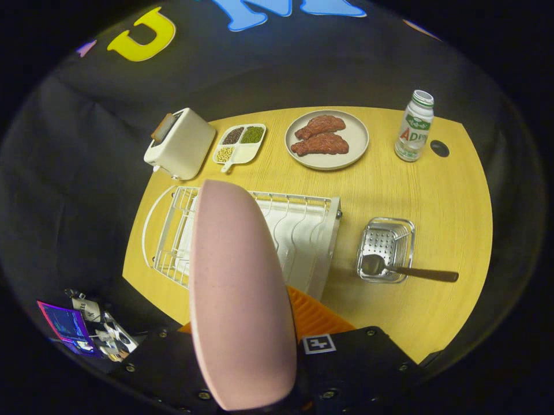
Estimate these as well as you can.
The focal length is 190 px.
(1) Can you tell if the spot at x=275, y=150 is more than 30 centimetres away from the camera? Write 1 for yes and 0 for no.
Solution: 1
(2) Determine whether the spot at x=231, y=91 or the spot at x=394, y=181 is closer to the camera.
Solution: The spot at x=394, y=181.
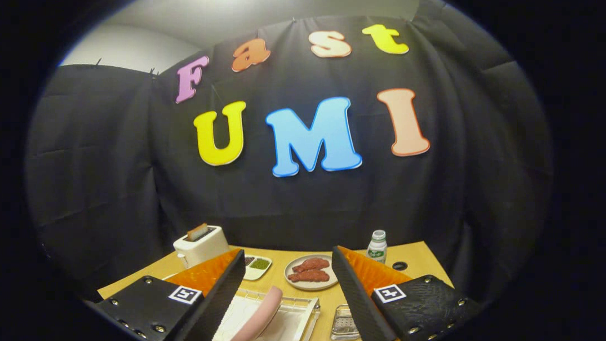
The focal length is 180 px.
(3) Can you tell if the spot at x=308, y=192 is more than 40 centimetres away from the camera? Write 1 for yes and 0 for no.
Solution: 1
(4) Determine whether the spot at x=375, y=224 or the spot at x=161, y=89 is closer to the camera.
Solution: The spot at x=375, y=224.
